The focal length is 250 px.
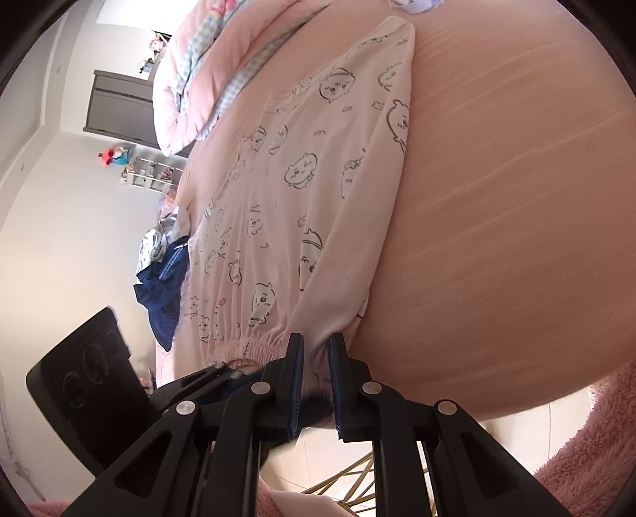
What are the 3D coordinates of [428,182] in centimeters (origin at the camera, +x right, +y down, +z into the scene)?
(5.9, -4.9, 11.2)

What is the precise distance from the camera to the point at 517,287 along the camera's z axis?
7.3 cm

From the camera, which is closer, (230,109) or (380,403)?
(380,403)

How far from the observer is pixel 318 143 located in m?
0.186

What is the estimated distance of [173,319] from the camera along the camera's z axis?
0.484 metres

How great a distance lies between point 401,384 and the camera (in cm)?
10.7

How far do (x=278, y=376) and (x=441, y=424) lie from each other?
0.196ft

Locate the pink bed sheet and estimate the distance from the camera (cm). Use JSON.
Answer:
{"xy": [497, 206], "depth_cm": 8.3}

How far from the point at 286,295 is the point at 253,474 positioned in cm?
13.7

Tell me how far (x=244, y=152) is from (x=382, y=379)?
0.372m

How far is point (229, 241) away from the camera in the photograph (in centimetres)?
29.2

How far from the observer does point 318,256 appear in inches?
6.06

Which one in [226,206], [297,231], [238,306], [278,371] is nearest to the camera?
[278,371]

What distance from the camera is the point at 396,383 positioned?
109mm

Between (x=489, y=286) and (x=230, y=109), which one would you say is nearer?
(x=489, y=286)

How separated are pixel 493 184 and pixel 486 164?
0.012 meters

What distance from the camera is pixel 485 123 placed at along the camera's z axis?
3.37 inches

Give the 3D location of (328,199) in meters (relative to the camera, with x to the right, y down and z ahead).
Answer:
(0.008, -0.051, 0.159)
